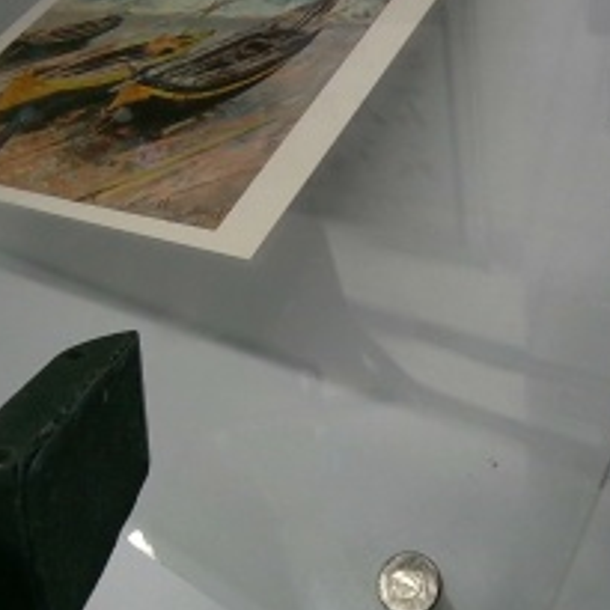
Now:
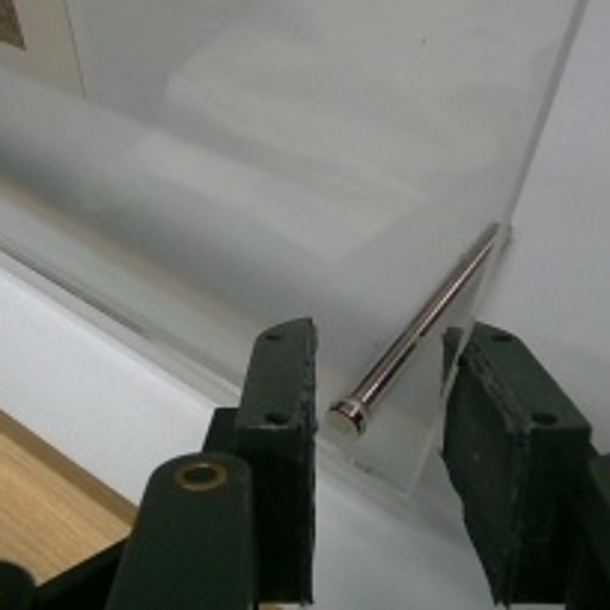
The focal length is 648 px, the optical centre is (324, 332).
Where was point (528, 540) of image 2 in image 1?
on the gripper
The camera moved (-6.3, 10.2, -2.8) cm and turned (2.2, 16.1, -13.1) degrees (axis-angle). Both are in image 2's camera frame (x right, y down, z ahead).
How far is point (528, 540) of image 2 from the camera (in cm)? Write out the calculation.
In image 1: it moves with the camera, so can't triangulate
Depth by eye: about 7.7 cm
